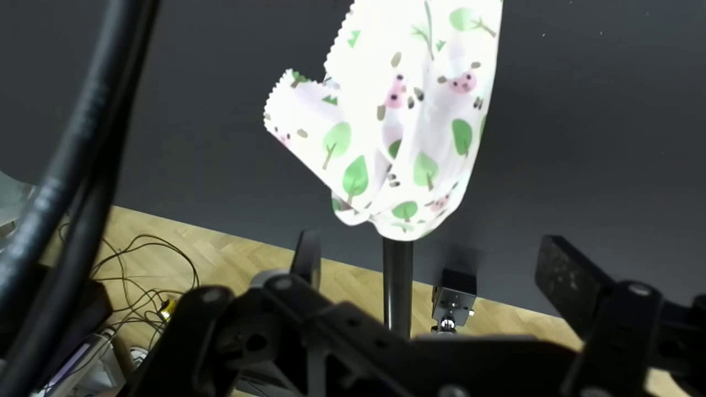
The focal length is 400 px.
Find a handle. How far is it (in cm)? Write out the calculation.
Position in the image: (396, 286)
Edge pixels: (383, 288), (412, 288)
Size in pixels = 412 - 383 = 29 px
Real size ~ 2.0 cm
Depth = focal length * real size / size in pixels = 400 * 2.0 / 29 = 27.6 cm
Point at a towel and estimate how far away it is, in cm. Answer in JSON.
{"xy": [410, 111], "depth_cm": 16.0}
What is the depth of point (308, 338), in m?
0.10
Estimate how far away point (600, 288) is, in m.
0.12
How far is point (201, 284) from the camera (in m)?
2.04
